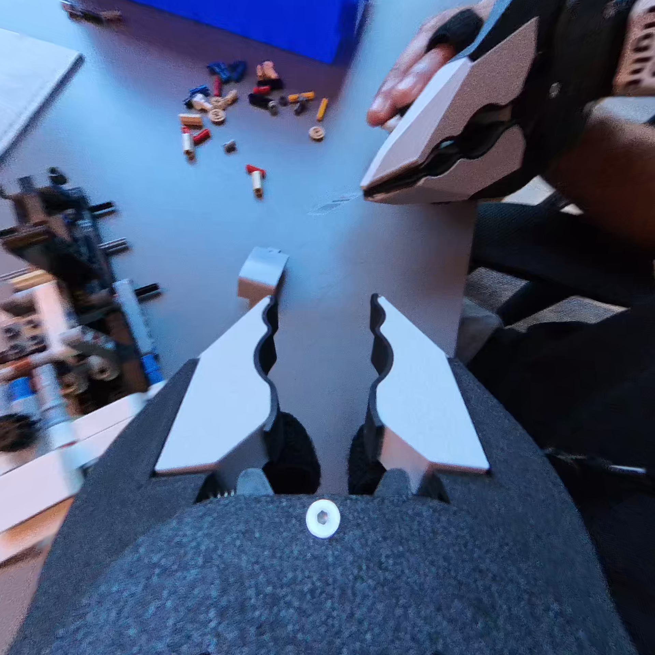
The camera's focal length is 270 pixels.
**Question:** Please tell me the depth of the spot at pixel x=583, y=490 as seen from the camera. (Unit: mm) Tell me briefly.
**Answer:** Around 179 mm.

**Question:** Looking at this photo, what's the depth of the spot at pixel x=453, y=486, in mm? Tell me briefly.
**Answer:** About 58 mm.

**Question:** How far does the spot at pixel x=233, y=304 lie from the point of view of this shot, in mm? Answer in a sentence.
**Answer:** I'd estimate 188 mm.

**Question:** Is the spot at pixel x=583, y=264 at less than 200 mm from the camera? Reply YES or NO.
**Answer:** NO.

